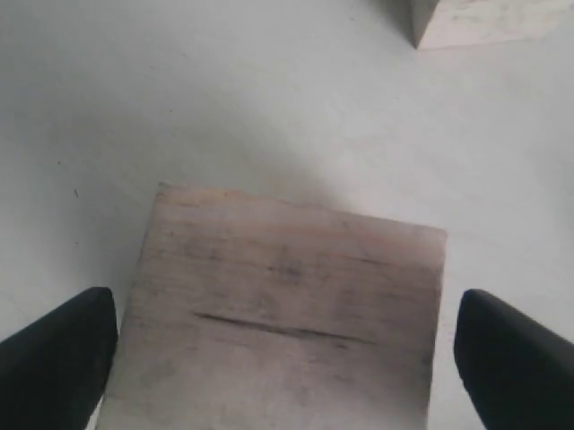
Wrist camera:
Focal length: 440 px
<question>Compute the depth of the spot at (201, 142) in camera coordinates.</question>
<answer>About 8.3 in</answer>
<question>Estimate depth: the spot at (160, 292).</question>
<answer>About 4.7 in</answer>
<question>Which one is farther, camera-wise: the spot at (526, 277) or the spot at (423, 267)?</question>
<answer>The spot at (526, 277)</answer>
